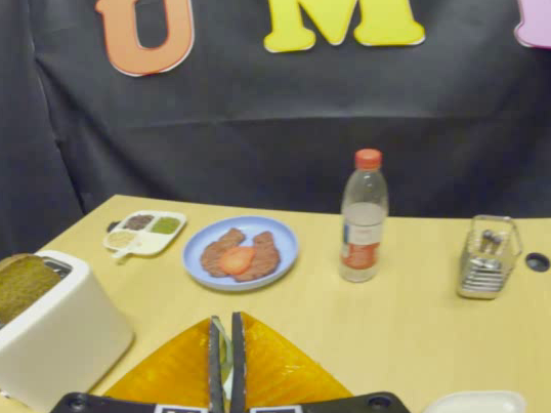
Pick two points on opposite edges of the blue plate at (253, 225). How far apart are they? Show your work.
Real span ≈ 20.8 cm
Opposite edges: (185, 268), (296, 240)
Span in pixels = √((296 - 185)² + (268 - 240)²) = 114 px
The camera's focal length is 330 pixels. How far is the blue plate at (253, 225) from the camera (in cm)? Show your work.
Distance from the camera = focal length · real span / span in pixels = 330 · 20.8 / 114 = 60.2 cm
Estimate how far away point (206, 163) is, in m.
0.89
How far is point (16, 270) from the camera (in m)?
0.30
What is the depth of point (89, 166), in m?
1.04
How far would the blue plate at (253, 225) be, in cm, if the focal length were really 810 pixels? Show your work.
Distance from the camera = focal length · real span / span in pixels = 810 · 20.8 / 114 = 147.8 cm
